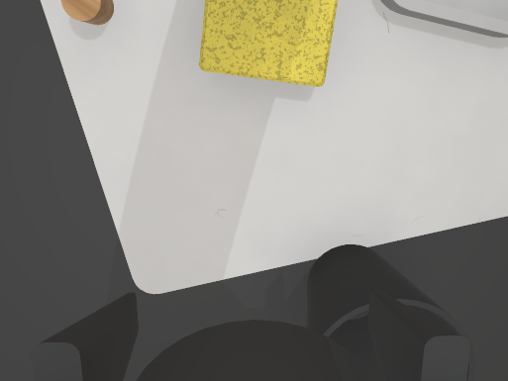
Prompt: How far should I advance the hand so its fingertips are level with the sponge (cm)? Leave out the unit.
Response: 11.4

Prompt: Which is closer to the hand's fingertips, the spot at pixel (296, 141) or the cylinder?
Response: spot at pixel (296, 141)

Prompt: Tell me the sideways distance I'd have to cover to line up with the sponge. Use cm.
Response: right: 1.1

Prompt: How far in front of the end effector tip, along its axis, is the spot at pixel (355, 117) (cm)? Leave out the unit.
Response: 14.6

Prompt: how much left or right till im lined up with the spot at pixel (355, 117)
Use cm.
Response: right: 6.7

